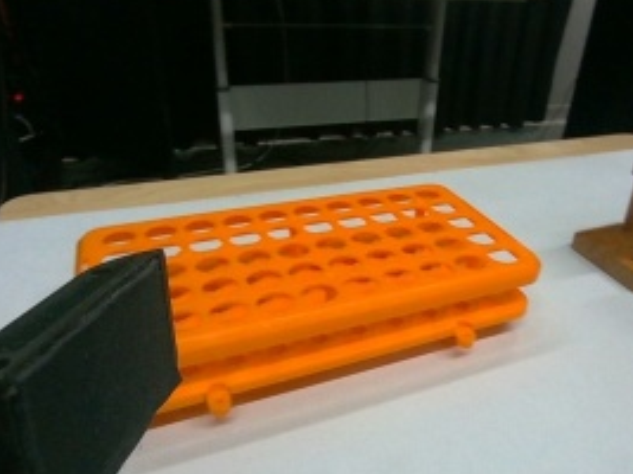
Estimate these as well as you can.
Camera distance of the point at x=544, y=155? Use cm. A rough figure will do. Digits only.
63
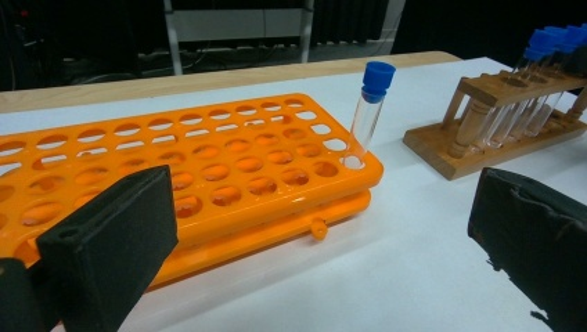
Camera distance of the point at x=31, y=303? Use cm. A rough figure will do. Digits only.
5
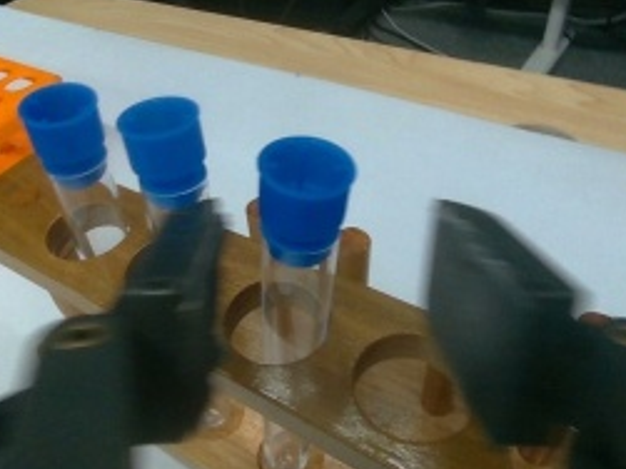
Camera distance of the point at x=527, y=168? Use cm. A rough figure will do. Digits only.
28
